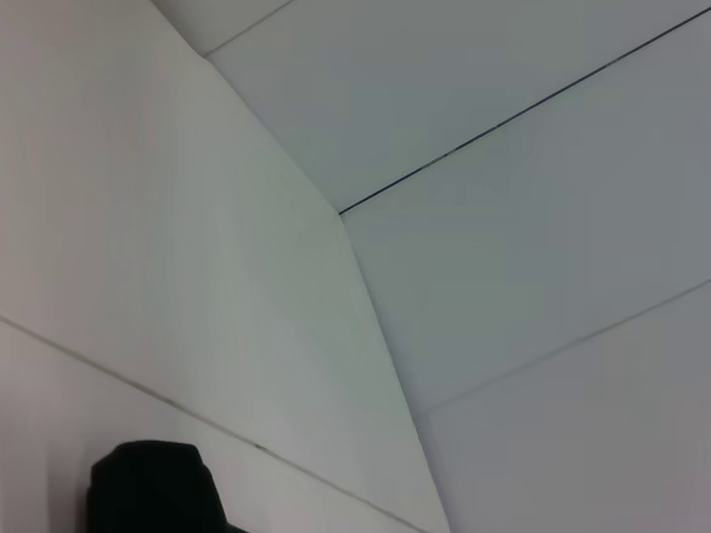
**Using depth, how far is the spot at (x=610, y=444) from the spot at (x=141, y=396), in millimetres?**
642 mm

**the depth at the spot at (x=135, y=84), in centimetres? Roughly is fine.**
68 cm

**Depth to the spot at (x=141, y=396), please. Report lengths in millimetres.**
447 mm

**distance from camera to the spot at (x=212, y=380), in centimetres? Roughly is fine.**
54 cm

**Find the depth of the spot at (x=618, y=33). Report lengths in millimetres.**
1086 mm

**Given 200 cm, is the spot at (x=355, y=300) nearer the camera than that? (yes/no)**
yes

